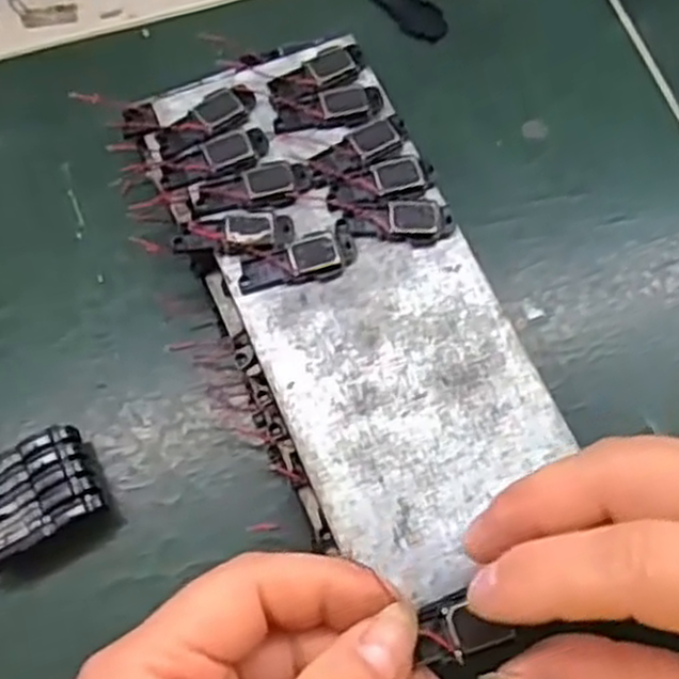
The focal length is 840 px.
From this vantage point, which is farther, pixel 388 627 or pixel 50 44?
pixel 50 44

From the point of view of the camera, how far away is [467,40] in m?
0.35

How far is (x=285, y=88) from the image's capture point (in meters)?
0.30

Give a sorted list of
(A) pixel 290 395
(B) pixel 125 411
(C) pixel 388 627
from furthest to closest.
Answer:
(B) pixel 125 411 → (A) pixel 290 395 → (C) pixel 388 627

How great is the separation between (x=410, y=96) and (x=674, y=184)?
110 millimetres

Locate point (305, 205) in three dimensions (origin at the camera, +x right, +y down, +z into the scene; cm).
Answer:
(-1.1, -4.6, 28.7)

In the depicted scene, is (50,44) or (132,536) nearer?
(132,536)

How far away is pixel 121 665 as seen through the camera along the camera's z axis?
19.0 centimetres

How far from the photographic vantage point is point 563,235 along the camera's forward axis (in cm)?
31.3

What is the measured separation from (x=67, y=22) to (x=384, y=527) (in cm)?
25.2

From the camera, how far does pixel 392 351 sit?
0.27 meters

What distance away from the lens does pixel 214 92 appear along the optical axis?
306mm

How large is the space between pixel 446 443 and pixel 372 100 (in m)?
0.13

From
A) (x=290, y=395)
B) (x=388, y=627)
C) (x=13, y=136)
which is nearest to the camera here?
(x=388, y=627)

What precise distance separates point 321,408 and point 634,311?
4.85 inches

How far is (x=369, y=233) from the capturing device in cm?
28.3

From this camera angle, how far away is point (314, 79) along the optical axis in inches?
12.03

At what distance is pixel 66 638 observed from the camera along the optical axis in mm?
261

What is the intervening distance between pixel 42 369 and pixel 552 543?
0.19 metres

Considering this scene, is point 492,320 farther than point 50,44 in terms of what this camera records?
No

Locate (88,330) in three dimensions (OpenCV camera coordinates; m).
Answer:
(-0.089, -0.003, 0.304)

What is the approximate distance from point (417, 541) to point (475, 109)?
0.590ft

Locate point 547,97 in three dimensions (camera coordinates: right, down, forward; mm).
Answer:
(84, -97, 335)
